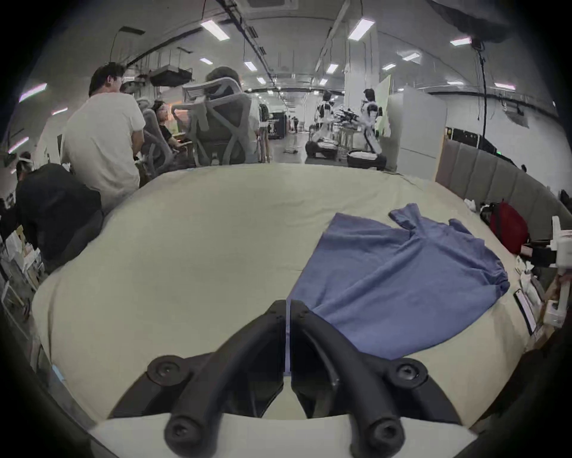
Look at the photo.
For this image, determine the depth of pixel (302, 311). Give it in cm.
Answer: 9 cm
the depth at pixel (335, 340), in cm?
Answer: 6 cm
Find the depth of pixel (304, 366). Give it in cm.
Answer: 7 cm
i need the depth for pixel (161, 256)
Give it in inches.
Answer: 10 in
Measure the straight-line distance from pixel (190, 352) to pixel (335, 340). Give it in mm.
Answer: 170 mm
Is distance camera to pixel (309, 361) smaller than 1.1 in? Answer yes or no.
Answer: no
